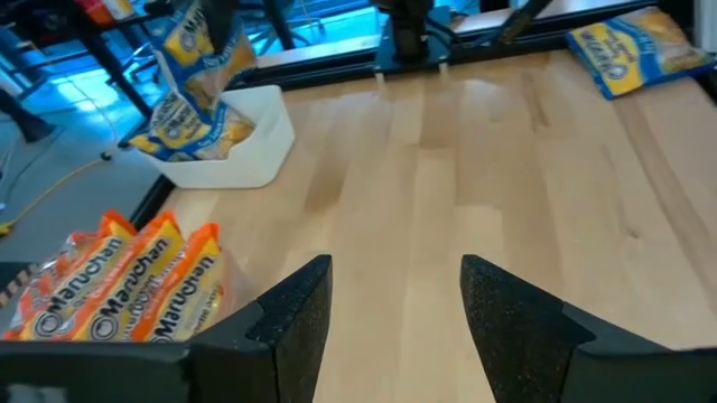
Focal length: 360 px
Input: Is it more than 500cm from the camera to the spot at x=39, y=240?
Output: no
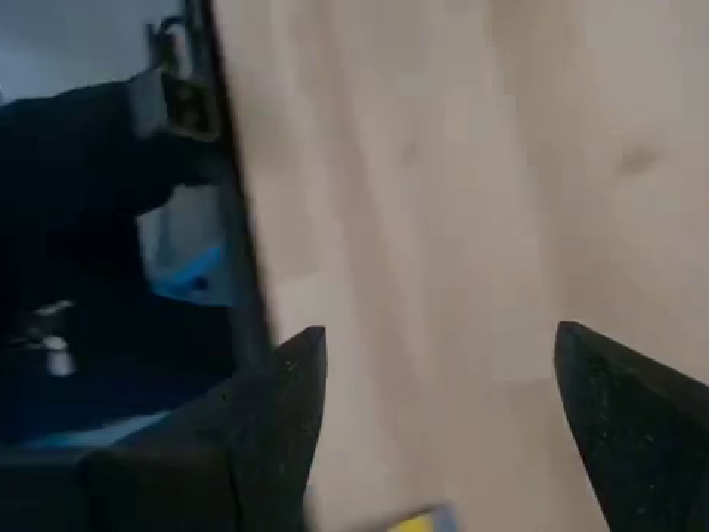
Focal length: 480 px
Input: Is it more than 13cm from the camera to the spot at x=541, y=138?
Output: yes
